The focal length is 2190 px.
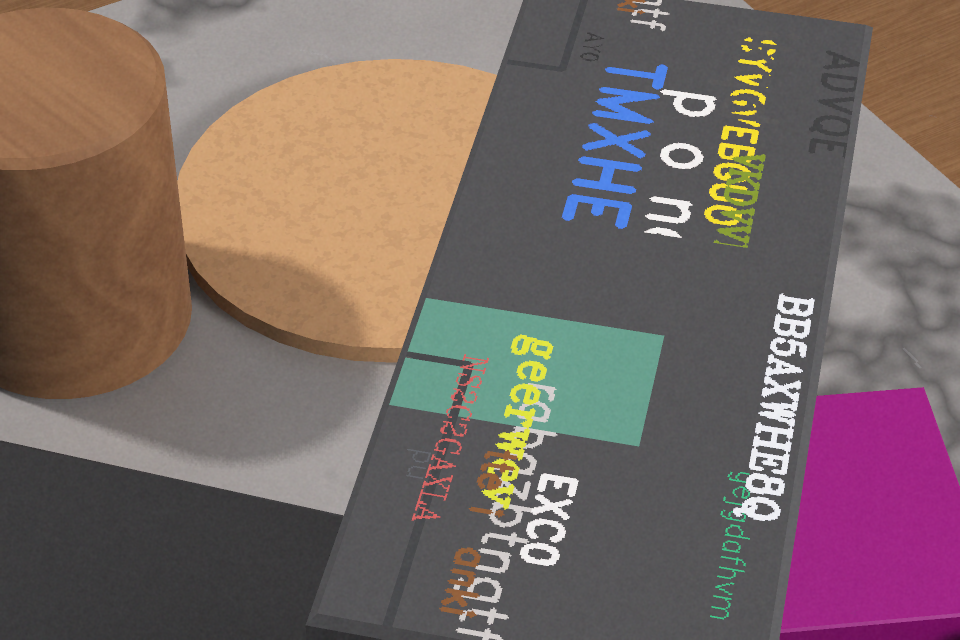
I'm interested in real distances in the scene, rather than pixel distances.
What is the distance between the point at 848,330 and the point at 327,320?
0.10 meters

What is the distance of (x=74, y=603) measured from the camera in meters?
0.37

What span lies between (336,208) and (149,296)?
0.187 ft

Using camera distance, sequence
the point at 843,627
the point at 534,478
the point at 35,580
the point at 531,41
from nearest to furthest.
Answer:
the point at 534,478 < the point at 531,41 < the point at 843,627 < the point at 35,580

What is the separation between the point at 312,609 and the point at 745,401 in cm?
4.4

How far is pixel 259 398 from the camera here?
1.389 feet

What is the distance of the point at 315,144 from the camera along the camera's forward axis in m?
0.47

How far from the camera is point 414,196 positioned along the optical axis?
0.46 meters

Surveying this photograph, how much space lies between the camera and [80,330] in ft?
1.34

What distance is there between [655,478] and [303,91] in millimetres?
307

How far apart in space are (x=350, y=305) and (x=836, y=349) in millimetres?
97

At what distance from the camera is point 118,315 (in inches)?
16.17

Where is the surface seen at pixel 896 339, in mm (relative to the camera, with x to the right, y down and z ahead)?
(83, 4, 436)

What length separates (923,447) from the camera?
1.240 feet

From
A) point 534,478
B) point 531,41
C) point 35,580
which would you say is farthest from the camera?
point 35,580

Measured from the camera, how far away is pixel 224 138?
47.3 centimetres

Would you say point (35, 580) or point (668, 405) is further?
point (35, 580)

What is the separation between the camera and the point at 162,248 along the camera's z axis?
41.2 centimetres

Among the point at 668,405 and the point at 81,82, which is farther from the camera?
the point at 81,82

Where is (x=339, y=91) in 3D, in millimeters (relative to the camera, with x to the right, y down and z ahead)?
(-31, -51, 485)

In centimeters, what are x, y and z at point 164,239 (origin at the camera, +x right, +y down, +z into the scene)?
(-5.9, -1.5, 41.1)

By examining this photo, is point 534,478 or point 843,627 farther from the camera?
point 843,627

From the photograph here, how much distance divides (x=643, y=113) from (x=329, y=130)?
10.05 inches
